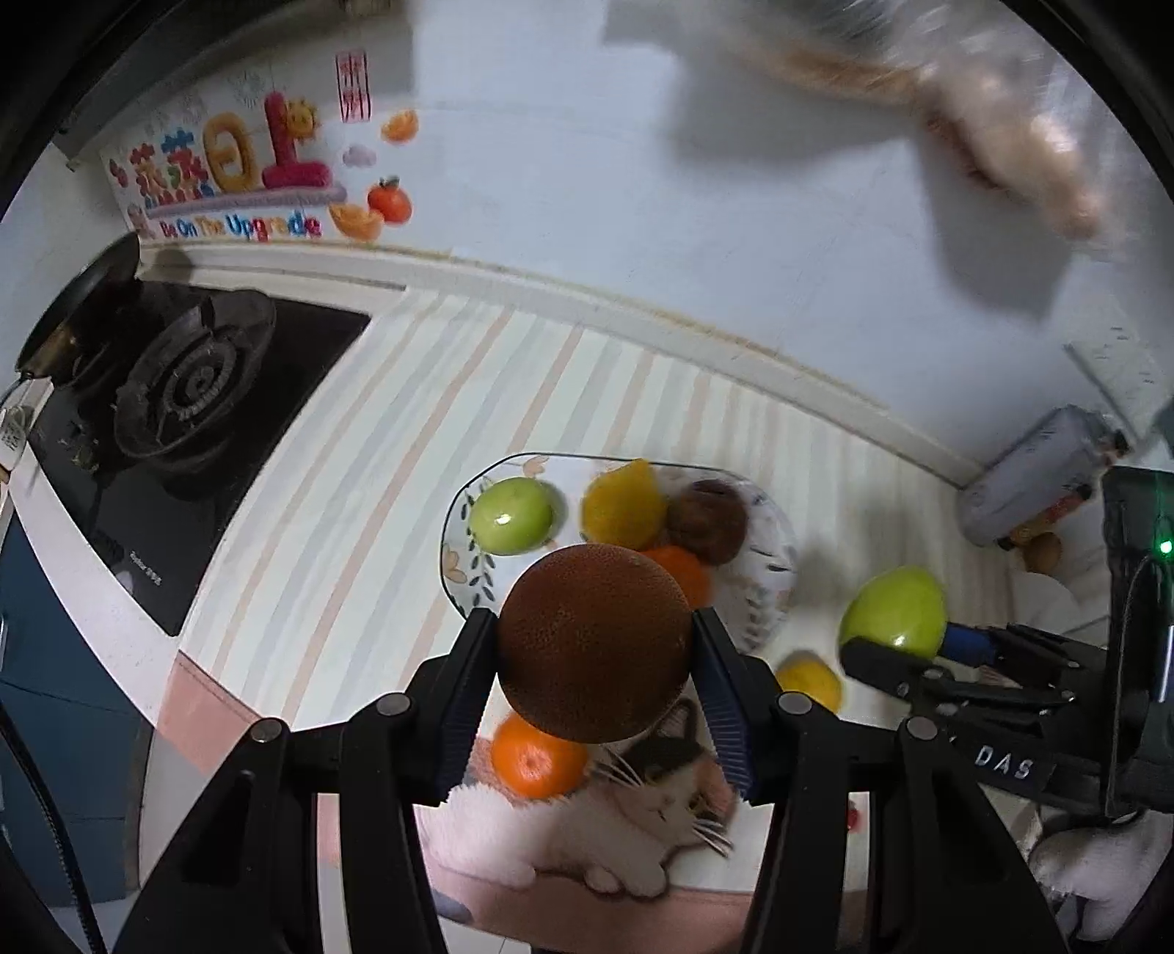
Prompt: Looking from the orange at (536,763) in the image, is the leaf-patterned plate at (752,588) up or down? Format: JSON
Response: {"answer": "up"}

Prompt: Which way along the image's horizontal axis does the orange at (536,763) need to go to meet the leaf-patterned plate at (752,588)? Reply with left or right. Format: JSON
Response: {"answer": "right"}

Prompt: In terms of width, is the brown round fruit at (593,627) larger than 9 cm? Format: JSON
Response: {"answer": false}

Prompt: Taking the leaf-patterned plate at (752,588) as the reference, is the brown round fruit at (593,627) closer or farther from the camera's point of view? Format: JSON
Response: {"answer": "closer"}

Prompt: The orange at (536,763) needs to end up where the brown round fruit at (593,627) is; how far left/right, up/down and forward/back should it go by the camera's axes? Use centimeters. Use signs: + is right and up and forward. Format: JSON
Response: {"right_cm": 3.4, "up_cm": 13.2, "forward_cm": -14.2}

